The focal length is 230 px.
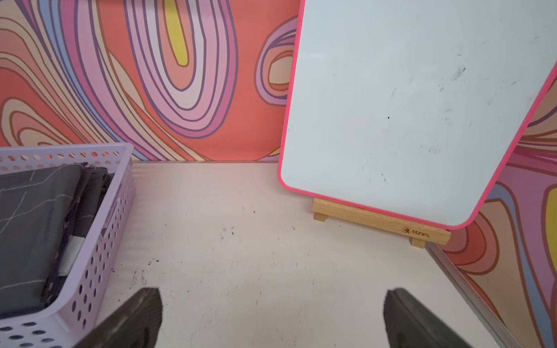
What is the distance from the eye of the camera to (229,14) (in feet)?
1.329

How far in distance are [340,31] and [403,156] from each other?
0.172 metres

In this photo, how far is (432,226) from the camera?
1.134ft

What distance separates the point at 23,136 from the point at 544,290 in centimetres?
84.0

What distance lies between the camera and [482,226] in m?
0.338

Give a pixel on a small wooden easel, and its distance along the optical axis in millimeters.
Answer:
(380, 221), 347 millimeters

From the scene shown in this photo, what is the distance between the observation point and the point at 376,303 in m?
0.299

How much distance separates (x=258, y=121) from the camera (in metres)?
0.511

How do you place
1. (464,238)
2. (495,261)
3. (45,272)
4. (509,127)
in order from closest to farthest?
(45,272)
(509,127)
(495,261)
(464,238)

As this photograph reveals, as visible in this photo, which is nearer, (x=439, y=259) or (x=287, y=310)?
(x=287, y=310)

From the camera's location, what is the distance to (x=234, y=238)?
35.1 centimetres

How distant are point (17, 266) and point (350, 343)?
0.353 meters

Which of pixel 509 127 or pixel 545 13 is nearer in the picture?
pixel 545 13

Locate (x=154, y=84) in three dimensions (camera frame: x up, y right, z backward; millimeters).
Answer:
(159, -235, -439)

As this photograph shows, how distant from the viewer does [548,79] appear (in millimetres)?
253

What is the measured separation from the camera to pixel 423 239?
34.7cm

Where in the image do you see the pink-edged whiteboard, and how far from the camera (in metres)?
(423,88), 0.279 metres

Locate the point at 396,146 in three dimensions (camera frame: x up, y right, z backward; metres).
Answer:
(0.034, 0.159, -0.311)

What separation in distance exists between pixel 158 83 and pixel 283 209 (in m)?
0.323
